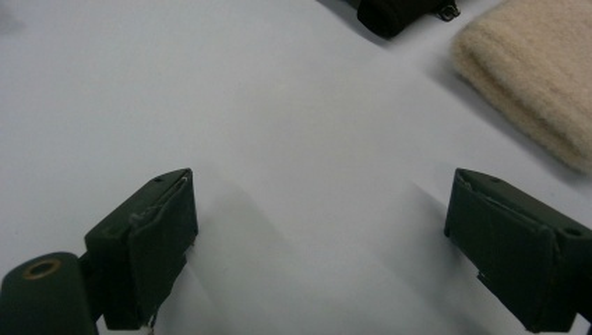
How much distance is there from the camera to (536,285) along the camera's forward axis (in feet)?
0.198

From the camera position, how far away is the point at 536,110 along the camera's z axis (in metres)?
0.107

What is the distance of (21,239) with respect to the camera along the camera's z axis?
0.101 meters

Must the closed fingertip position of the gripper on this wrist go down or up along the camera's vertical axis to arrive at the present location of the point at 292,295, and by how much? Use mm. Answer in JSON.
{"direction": "down", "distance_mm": 32}

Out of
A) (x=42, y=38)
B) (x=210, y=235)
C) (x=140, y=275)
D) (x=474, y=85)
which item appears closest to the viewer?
(x=140, y=275)

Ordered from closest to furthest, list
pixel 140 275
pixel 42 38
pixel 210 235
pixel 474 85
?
pixel 140 275, pixel 210 235, pixel 474 85, pixel 42 38

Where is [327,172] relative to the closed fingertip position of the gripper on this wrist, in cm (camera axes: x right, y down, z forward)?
(0.3, -0.5, -0.1)

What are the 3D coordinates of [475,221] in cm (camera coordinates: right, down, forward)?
(4.6, 1.4, 7.7)

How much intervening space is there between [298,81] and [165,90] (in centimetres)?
5.8

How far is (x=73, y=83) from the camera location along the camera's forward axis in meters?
0.133

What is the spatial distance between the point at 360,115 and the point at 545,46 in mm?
70

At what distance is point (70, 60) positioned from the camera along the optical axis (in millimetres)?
140

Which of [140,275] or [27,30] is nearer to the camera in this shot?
[140,275]

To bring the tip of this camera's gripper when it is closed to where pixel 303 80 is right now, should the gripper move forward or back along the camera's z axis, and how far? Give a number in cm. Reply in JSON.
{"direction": "forward", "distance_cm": 2.0}

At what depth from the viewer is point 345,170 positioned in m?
0.111

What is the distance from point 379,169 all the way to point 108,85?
121 mm

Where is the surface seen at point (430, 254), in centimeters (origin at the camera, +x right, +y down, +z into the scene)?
(4.4, 2.8, 9.7)

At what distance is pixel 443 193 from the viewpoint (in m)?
0.107

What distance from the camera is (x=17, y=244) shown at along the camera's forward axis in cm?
10.0

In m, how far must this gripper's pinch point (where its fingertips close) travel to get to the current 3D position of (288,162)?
0.014

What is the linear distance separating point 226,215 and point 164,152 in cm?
3.7

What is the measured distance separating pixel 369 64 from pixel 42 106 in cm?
14.2

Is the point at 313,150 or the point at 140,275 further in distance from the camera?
the point at 313,150

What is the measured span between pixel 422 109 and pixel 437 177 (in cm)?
3.1

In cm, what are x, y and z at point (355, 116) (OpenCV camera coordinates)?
(2.4, -2.1, 12.3)

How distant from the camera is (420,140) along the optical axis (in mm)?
117
